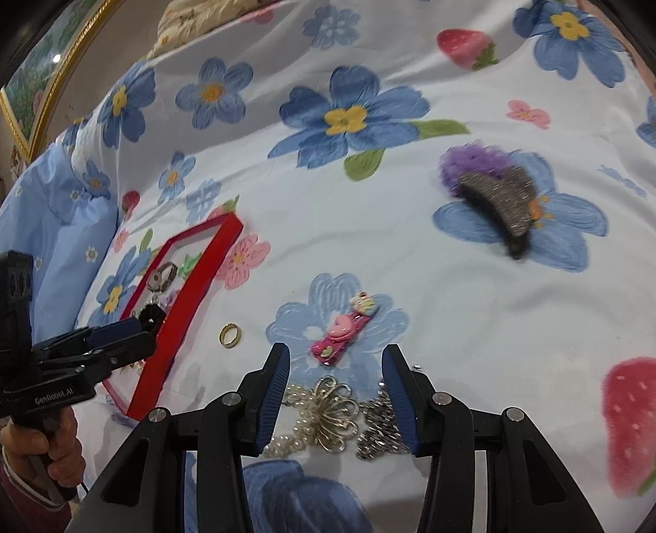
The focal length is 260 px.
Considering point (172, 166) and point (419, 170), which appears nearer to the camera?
point (419, 170)

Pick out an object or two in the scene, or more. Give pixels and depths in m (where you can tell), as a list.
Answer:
- purple pom (474, 163): 0.206 m
- metal flower (328, 410): 0.144 m
- gold ring (229, 335)
- pink clip (345, 335): 0.172 m
- red-rimmed tray (188, 296): 0.262 m
- blue pillow (54, 213)

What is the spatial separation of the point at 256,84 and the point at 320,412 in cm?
55.0

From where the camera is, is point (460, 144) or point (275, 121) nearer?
point (460, 144)

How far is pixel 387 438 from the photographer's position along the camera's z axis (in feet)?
0.40

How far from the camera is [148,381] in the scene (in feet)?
0.65

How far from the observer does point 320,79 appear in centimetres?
40.2

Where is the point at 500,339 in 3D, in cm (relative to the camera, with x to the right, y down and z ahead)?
(10.8, 4.4, 13.1)

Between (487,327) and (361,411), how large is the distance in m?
0.10

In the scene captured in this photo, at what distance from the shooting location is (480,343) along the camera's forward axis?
136 millimetres

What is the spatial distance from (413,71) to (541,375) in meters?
0.49

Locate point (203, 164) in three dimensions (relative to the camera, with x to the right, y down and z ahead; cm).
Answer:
(-27.6, -23.2, 50.1)

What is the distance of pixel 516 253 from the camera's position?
0.16 m

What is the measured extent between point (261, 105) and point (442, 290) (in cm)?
48.3

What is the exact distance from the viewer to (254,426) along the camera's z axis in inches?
2.44

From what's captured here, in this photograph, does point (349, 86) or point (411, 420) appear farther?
point (349, 86)

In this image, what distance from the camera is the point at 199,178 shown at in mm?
499

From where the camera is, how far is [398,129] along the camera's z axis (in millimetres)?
337
